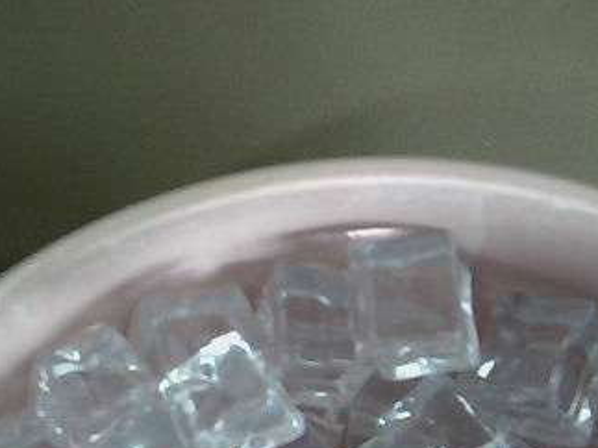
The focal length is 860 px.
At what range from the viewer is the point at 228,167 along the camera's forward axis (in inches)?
8.65

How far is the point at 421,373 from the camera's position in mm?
167

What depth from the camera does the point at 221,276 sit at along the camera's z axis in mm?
175

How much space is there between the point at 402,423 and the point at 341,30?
10.2 centimetres

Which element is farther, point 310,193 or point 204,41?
point 204,41

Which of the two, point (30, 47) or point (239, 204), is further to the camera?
point (30, 47)

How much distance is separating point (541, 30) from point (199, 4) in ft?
0.280

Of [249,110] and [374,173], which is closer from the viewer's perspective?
[374,173]

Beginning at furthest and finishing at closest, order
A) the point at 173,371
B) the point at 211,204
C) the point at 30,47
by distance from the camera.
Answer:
1. the point at 30,47
2. the point at 173,371
3. the point at 211,204

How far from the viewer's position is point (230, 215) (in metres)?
0.133

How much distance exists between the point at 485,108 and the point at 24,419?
134 millimetres

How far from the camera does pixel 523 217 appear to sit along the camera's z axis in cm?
13.6

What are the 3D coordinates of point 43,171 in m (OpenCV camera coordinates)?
(-0.066, -0.014, 0.218)

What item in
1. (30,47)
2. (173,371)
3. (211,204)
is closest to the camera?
(211,204)

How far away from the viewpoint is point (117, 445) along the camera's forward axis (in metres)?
0.160

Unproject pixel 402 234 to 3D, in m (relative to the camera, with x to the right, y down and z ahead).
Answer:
(0.019, 0.002, 0.163)

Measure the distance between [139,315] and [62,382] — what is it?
0.066 ft

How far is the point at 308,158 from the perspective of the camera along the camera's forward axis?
221 millimetres

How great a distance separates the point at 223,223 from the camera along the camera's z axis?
13.7 cm

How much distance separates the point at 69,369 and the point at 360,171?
76 millimetres

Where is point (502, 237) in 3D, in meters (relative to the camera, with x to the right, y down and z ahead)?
(0.035, 0.003, 0.152)

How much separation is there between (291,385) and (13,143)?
0.335ft

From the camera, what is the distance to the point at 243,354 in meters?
0.163
